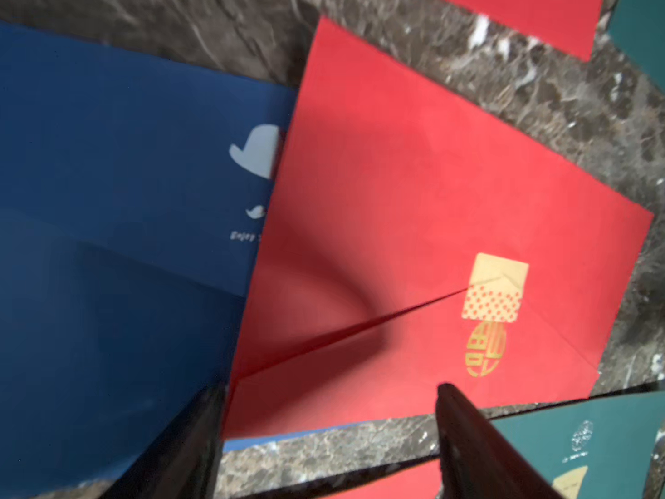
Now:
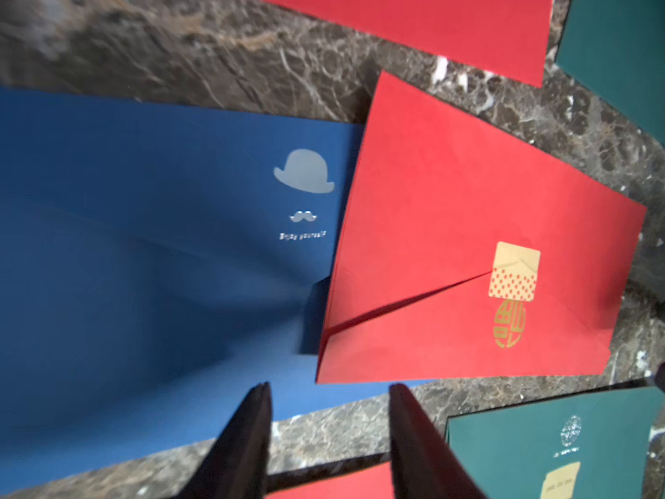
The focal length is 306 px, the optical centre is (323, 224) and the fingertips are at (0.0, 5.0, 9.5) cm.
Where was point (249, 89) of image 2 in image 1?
[251, 40]
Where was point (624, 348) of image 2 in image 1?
[641, 352]
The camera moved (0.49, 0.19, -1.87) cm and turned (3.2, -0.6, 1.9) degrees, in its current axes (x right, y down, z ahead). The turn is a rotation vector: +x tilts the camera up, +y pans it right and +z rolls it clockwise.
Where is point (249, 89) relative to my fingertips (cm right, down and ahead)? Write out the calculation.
Same point in image 1: (251, 40)
Lens distortion: small
Corrected for the turn = (251, 40) rotated by (-3.2, 0.6, -1.9) degrees = (251, 65)
Disparity in y = 65 - 89 = -24 px
Pixels from centre = 65 - 224 = -159 px
Depth = (focal length * move down - pixels from centre * move ahead) / disparity = (306 * 0.19 - (-159) * (-1.87)) / (-24) = (58.14 - 297.33) / (-24) = -239.19 / (-24) = 10.0 cm
Right of the camera ~ -2.4 cm
Down from the camera ~ -4.1 cm
From the fingertips = (right, down, depth) - fingertips = (-2.4, -4.1, 10.0) - (0.0, 5.0, 9.5) = (-2.4, -9.1, 0.5) cm
Between the fingers? no
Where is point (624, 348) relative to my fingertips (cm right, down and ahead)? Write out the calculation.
Same point in image 1: (641, 352)
Lens distortion: small
Corrected for the turn = (641, 352) rotated by (-3.2, 0.6, -1.9) degrees = (660, 363)
Disparity in x = 660 - 624 = 36 px
Pixels from centre = 660 - 323 = 337 px
Depth = (focal length * move right - pixels from centre * move ahead) / disparity = (306 * 0.49 - 337 * (-1.87)) / 36 = (149.94 - (-630.19)) / 36 = 780.13 / 36 = 21.7 cm
Right of the camera ~ 21.5 cm
Down from the camera ~ 8.3 cm
From the fingertips = (right, down, depth) - fingertips = (21.5, 8.3, 21.7) - (0.0, 5.0, 9.5) = (21.5, 3.3, 12.2) cm
Between the fingers? no
